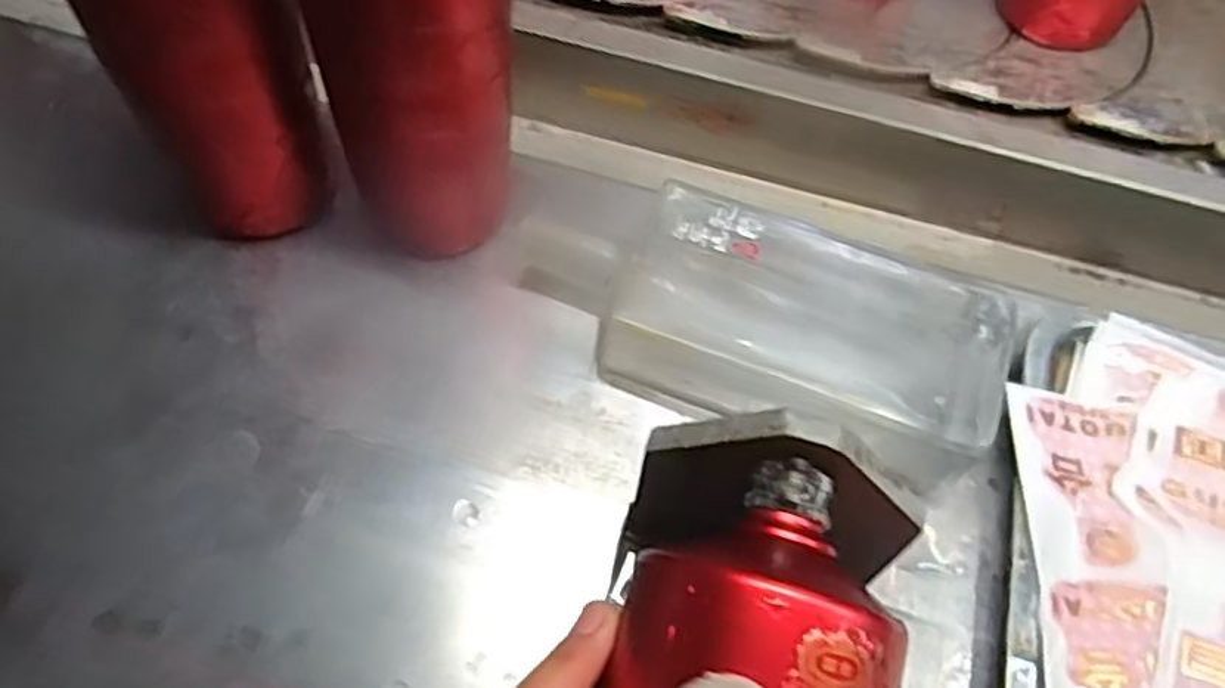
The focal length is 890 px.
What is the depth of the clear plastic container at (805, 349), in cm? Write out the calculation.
Endpoints: (621, 278), (1003, 407)
Actual size ≈ 18.5 cm
Apparent size = √((1003 - 621)² + (407 - 278)²) = 403 px
Distance = focal length × actual size / apparent size = 890 × 18.5 / 403 = 40.9 cm
